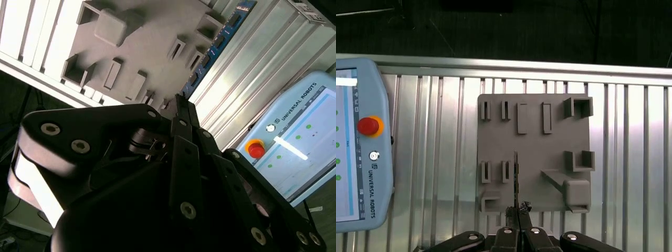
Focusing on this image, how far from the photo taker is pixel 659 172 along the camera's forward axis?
0.39m

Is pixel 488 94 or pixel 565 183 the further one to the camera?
pixel 488 94

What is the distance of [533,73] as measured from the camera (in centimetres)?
39.6

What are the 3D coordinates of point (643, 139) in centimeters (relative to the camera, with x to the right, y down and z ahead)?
(26.7, 2.1, 39.4)

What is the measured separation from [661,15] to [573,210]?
1.45 m

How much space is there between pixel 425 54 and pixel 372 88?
926 millimetres

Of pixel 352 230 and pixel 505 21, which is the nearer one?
pixel 352 230

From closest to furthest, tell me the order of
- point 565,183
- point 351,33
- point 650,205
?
point 565,183 < point 650,205 < point 351,33

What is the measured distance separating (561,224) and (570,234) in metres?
0.31

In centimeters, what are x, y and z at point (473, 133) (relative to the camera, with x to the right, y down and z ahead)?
(-5.7, 0.9, 38.7)

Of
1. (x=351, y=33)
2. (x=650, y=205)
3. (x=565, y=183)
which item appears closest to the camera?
(x=565, y=183)

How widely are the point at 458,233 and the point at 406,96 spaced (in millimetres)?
271

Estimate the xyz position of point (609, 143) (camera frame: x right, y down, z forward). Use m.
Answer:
(0.199, 0.028, 0.393)

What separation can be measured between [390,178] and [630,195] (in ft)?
1.43

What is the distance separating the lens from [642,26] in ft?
3.99

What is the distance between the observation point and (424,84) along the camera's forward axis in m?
0.39

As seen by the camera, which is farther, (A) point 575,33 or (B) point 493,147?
(A) point 575,33

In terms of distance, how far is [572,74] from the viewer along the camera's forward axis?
0.40 m

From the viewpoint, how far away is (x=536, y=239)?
103 millimetres

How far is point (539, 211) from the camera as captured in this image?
0.39 meters

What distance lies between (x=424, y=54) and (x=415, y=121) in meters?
0.94

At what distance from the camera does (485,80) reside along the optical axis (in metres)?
0.39

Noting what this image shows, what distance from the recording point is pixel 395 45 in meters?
1.17
